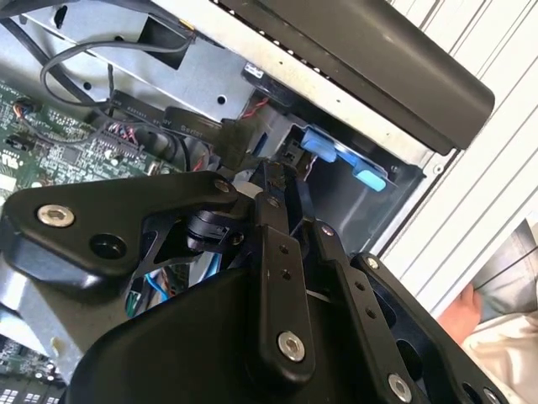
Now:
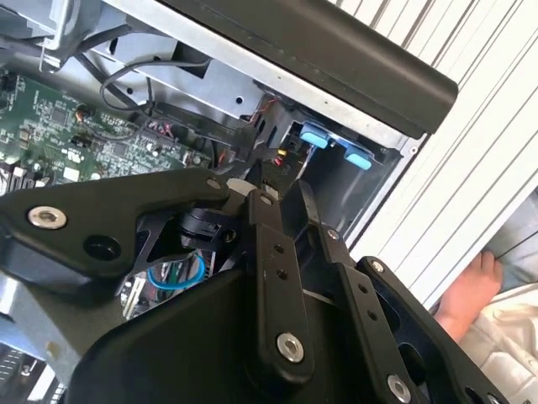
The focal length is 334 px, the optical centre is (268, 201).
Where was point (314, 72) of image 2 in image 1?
[327, 60]
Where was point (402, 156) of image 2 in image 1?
[424, 176]
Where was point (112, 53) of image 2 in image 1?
[58, 26]
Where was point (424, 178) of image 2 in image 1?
hidden
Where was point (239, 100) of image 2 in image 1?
[221, 100]
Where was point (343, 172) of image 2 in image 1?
[342, 196]
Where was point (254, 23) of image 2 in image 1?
out of view
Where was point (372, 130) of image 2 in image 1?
[392, 141]
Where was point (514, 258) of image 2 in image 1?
[491, 289]
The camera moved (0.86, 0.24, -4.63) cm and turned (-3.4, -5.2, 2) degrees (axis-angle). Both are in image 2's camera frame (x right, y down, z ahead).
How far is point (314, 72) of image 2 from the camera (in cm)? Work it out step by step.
In image 1: (327, 60)
Lens distortion: small
With the camera's turn undone = (327, 60) rotated by (3.4, 5.2, -2) degrees = (355, 30)
Parallax in y = 30 - 72 = -42 px
Pixels from centre = 30 - 201 = -171 px
Depth = (focal length × move down - pixels from centre × move ahead) / parallax = (334 × 0.24 - (-171) × (-4.63)) / (-42) = (80.16 - 791.73) / (-42) = -711.57 / (-42) = 16.9 cm
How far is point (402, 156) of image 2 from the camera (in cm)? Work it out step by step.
In image 1: (424, 176)
Lens distortion: small
With the camera's turn undone = (424, 176) rotated by (3.4, 5.2, -2) degrees = (463, 148)
Parallax in x = 463 - 402 = 61 px
Pixels from centre = 463 - 268 = 195 px
Depth = (focal length × move right - pixels from centre × move ahead) / parallax = (334 × 0.86 - 195 × (-4.63)) / 61 = (287.24 - (-902.85)) / 61 = 1190.09 / 61 = 19.5 cm
